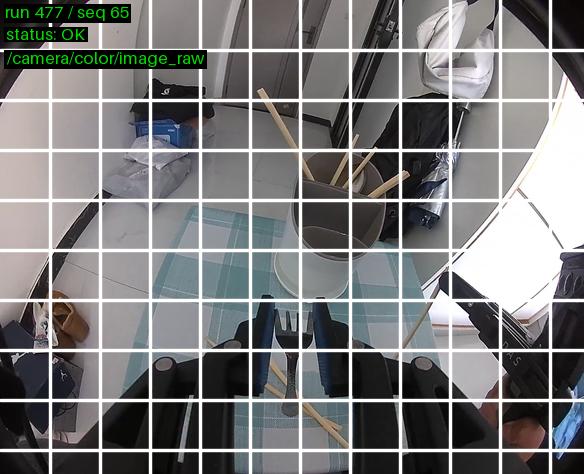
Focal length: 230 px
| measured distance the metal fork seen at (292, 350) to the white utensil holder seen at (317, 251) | 13.5 cm |
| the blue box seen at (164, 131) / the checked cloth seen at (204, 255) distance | 107.2 cm |
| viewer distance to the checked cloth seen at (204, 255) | 31.9 cm |
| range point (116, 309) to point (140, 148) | 81.3 cm |
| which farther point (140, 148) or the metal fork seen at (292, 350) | point (140, 148) |
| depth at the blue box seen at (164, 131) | 95.9 cm |
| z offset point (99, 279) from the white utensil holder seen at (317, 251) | 37.7 cm |
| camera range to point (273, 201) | 112.0 cm |
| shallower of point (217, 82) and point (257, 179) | point (257, 179) |
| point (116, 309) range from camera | 57.6 cm |
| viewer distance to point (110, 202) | 84.5 cm |
